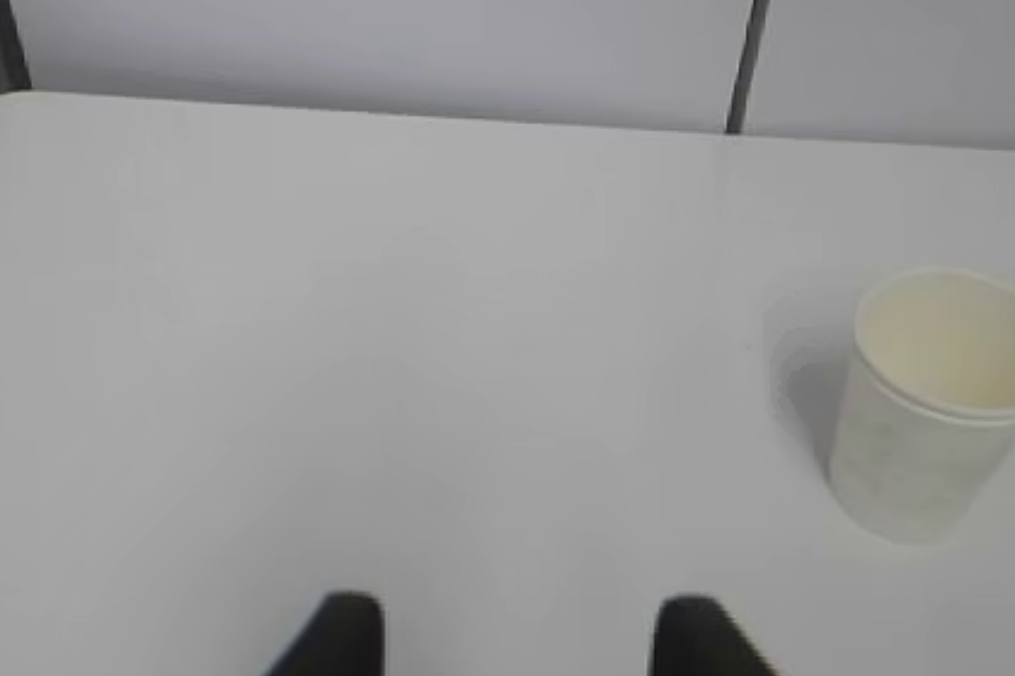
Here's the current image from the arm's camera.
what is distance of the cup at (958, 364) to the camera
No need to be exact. 46 centimetres.
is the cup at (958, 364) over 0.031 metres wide Yes.
